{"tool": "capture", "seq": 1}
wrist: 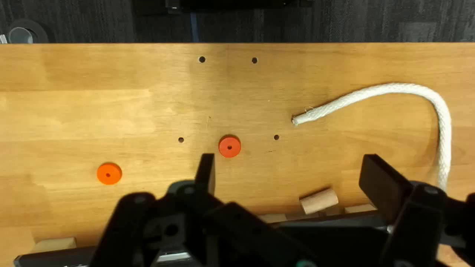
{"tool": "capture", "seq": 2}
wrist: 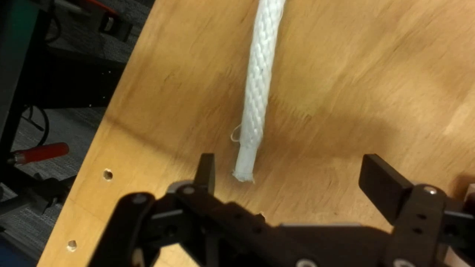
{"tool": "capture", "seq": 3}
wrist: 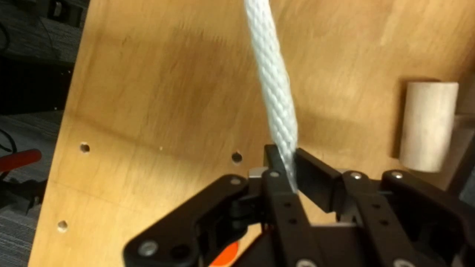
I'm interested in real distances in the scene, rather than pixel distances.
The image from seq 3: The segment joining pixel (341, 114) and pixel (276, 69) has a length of 10.3 centimetres.
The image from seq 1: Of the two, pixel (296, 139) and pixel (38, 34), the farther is pixel (38, 34).
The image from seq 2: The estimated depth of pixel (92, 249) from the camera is 25.0 centimetres.
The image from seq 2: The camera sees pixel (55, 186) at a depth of 35.5 centimetres.
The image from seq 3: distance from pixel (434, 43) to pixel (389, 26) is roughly 3.7 centimetres
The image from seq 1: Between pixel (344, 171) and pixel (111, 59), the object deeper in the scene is pixel (344, 171).
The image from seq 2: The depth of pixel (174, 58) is 20.8 centimetres.
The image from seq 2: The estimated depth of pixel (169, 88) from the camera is 21.2 centimetres.
